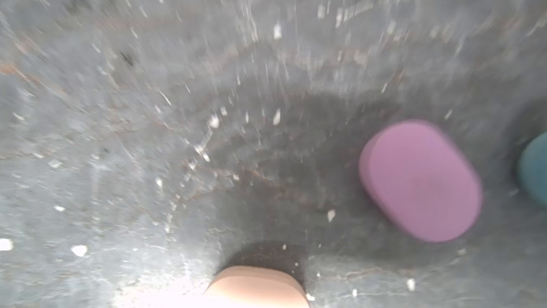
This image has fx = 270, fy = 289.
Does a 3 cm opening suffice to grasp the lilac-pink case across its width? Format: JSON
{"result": false}
